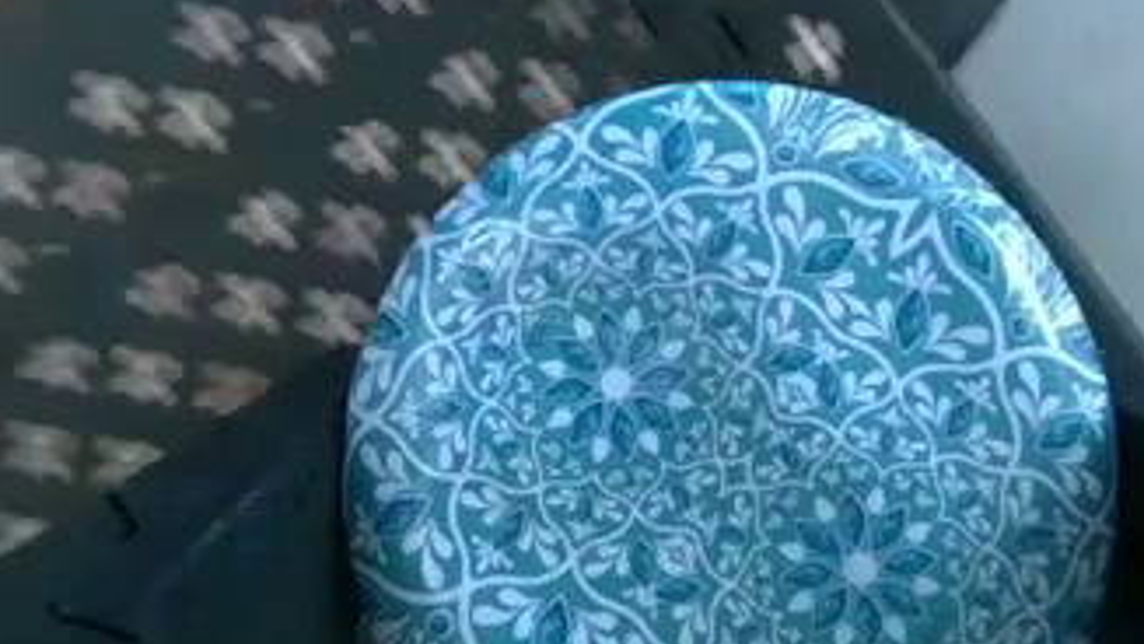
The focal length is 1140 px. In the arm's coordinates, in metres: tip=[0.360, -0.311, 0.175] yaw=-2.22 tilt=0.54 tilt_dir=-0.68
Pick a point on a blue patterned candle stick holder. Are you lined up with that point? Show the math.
Blue patterned candle stick holder: pixel (725, 442)
Where the gripper would land: (728, 394)
Offset right in the picture ≈ -0.003 m
Offset up in the picture ≈ -0.003 m
Picture right, in the arm's axes = (cos(yaw), sin(yaw)) = (cos(-2.22), sin(-2.22)) = (-0.605, -0.797)
Picture up, in the arm's axes = (-sin(yaw), cos(yaw)) = (0.797, -0.605)
Move = offset right × picture right + offset up × picture up = -0.003 × (-0.605, -0.797) + (-0.003) × (0.797, -0.605) = (-0.001, 0.004) m
New position = tip + move = (0.360, -0.311) + (-0.001, 0.004) = (0.359, -0.307) m
Distance to move = √((-0.001)² + 0.004²) = 0.004 m
Lined up (within 0.02 m)? 0.004 < 0.02, so yes
